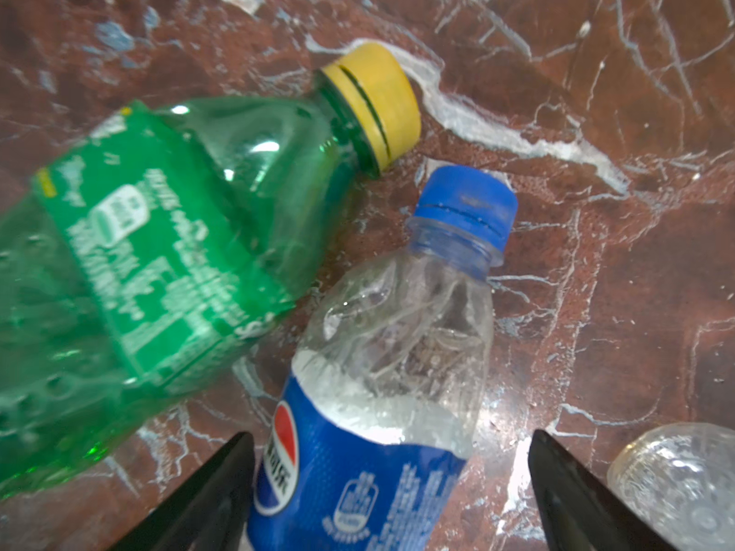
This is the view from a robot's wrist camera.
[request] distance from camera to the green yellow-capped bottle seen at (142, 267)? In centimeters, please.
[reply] about 7.5 centimeters
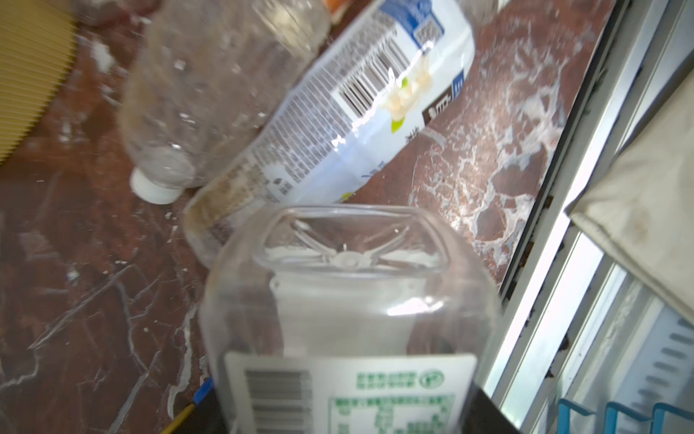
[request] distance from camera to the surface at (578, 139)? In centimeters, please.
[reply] about 16.4 centimeters
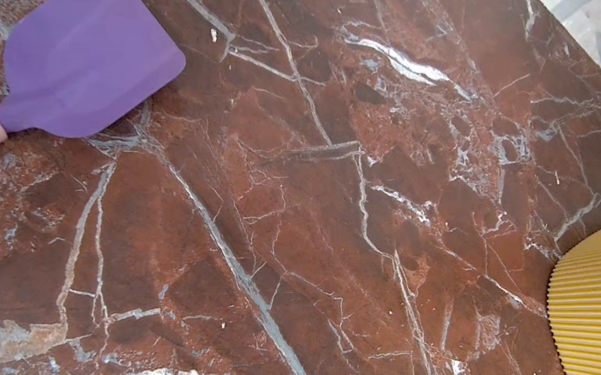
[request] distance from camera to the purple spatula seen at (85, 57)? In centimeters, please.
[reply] about 20.8 centimeters
